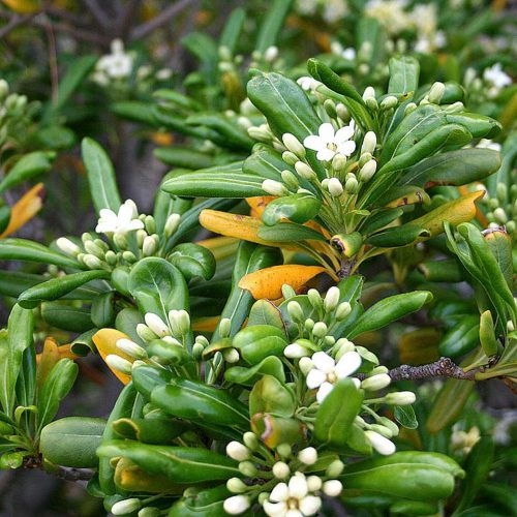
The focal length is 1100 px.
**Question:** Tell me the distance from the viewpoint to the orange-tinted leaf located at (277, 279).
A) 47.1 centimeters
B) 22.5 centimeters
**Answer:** A

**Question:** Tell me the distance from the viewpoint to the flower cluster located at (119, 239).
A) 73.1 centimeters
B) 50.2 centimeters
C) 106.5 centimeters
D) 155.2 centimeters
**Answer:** B

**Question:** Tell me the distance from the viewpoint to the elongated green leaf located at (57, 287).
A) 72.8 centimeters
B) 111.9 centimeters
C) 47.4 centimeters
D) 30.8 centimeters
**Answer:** C

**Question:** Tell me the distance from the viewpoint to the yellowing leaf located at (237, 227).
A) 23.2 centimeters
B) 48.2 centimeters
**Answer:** B

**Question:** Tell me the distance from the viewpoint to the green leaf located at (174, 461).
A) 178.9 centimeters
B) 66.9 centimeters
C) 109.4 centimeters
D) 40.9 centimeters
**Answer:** D

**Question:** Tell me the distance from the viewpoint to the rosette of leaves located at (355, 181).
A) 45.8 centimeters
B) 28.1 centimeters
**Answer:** A

